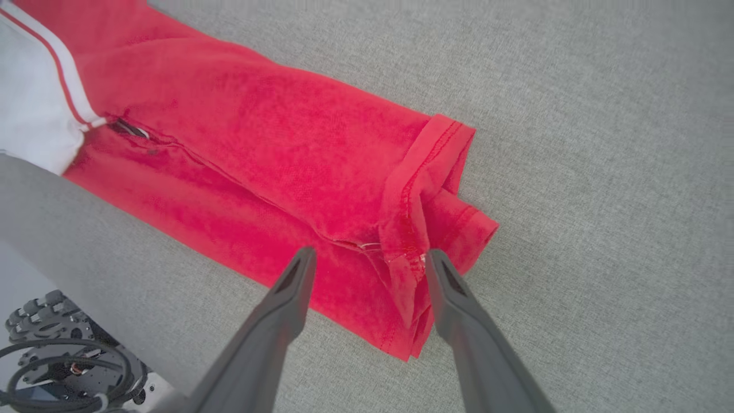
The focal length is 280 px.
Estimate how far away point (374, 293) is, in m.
0.174
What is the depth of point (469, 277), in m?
0.172
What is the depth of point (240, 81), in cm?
18.0
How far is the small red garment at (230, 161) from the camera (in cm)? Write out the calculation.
Physical size ~ 13.8 cm
Edge pixels: (186, 244), (282, 66)
Size in the image = sqrt((282 - 186)**2 + (244 - 66)**2) = 202 px
Depth = focal length * physical size / size in the image = 280 * 13.8 / 202 = 19.1 cm
